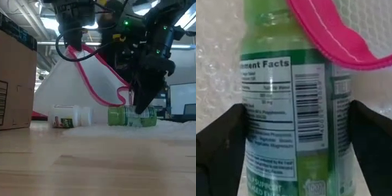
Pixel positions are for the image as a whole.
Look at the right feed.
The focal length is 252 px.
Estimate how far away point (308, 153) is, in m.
0.091
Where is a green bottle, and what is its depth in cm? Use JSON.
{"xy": [295, 117], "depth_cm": 9.1}
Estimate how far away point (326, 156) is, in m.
0.092
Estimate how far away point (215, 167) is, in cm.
6.5
